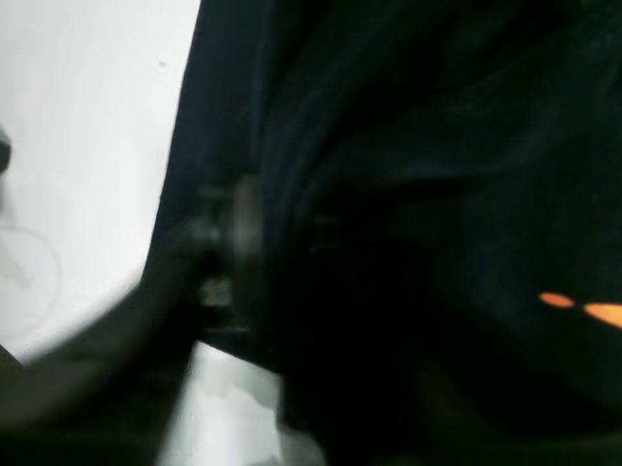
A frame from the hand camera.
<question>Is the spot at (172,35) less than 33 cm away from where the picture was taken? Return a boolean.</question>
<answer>true</answer>
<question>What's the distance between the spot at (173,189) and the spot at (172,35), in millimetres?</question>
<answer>93 mm or so.</answer>
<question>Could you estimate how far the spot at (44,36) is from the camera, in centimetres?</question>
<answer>22.2 cm, roughly.</answer>
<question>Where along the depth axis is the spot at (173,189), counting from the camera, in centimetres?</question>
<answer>17.1 cm or so.</answer>
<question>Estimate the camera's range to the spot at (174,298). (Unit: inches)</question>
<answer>Somewhere near 2.7 in.</answer>
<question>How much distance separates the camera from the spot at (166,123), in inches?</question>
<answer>Approximately 7.8 in.</answer>
